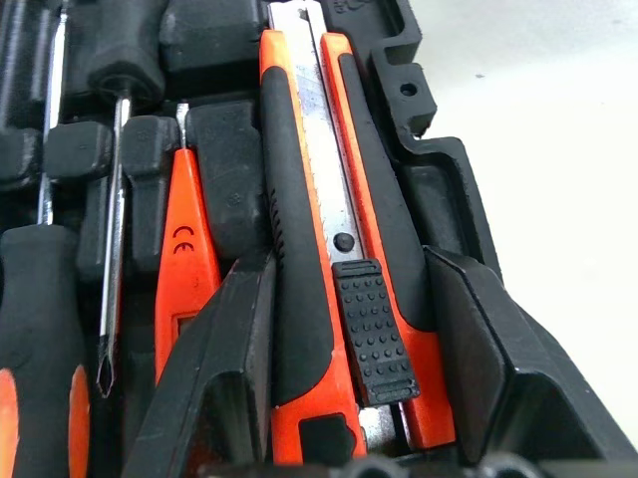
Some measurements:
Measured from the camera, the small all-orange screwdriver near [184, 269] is 10 cm away.
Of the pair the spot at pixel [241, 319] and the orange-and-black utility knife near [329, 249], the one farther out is the orange-and-black utility knife near [329, 249].
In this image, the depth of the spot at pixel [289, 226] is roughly 10 cm.
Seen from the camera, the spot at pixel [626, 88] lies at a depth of 14 cm.
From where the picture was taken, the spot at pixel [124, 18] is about 12 cm away.
